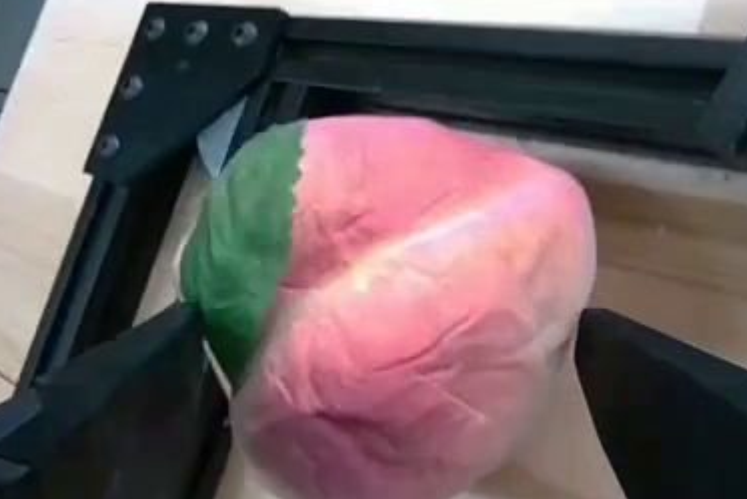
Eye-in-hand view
By how much, and which way, is the green leaf located at (x=241, y=251) off to the side of the gripper in meters?
Left by 0.026 m
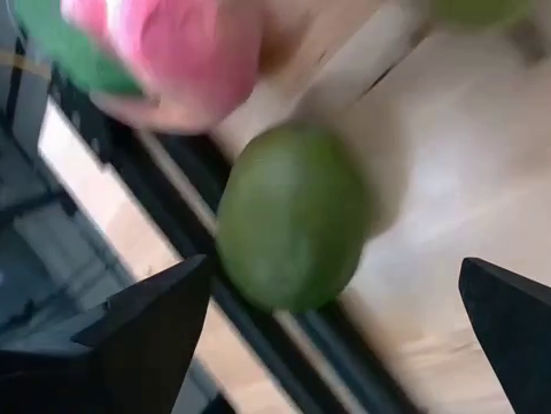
By how much, and which way, is the green fruit located at (x=289, y=219) off to the side of the gripper in meters?
Left by 0.018 m
